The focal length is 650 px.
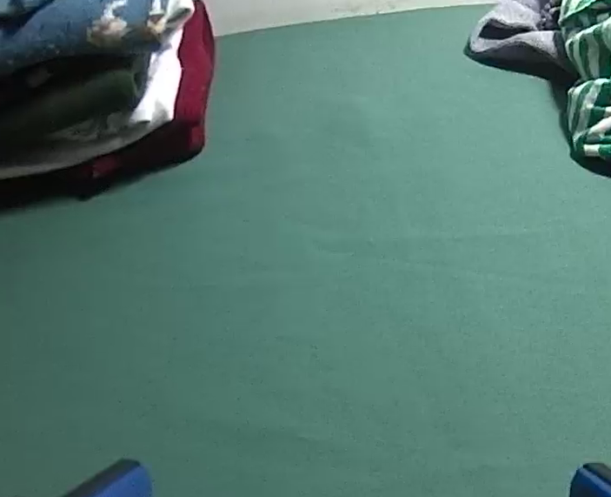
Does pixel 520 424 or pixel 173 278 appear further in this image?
pixel 173 278

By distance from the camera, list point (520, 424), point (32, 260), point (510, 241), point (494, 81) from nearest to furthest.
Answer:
point (520, 424)
point (510, 241)
point (32, 260)
point (494, 81)

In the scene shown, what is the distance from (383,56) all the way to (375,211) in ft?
0.646

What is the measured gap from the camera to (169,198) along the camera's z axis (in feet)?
1.331

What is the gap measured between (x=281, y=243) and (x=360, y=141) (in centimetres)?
10.5

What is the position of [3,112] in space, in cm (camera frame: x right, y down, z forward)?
(-19.1, -8.8, 36.9)

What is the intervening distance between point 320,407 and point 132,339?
4.29 inches

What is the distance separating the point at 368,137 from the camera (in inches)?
16.78

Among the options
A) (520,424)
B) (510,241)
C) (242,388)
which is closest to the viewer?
(520,424)

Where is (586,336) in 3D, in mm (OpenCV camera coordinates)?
(134, 41, 286)

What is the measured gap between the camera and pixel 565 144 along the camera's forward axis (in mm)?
397

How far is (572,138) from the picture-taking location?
1.316 ft

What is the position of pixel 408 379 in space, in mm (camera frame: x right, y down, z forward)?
(46, 58, 283)

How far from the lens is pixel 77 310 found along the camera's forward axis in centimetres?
34.4

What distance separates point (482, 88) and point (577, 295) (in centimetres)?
21.1

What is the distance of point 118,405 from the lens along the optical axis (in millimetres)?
293

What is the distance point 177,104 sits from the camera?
40.6 cm

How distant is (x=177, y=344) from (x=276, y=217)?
101mm

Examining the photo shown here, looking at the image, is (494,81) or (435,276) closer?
(435,276)

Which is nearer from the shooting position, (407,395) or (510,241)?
(407,395)

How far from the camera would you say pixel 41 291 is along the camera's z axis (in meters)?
0.360

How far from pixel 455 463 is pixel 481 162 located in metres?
0.209

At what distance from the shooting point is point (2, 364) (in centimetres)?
32.2
